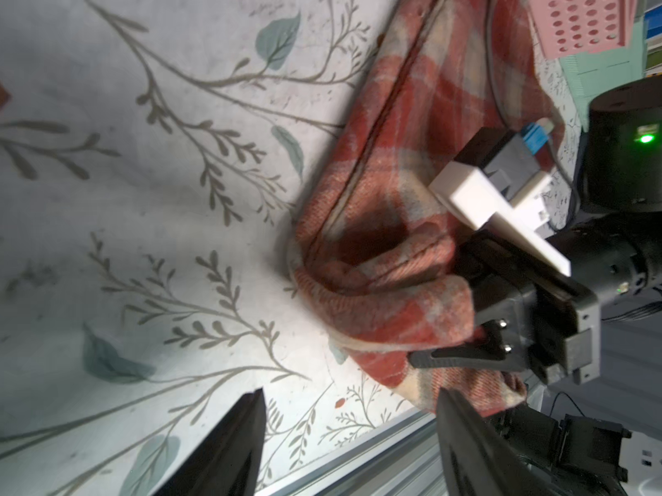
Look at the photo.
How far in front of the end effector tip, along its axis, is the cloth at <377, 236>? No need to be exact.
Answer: 3 inches
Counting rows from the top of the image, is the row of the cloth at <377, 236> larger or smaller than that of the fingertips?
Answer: Smaller
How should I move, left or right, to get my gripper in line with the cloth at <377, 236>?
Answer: Right
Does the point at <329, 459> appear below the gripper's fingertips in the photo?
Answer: Yes
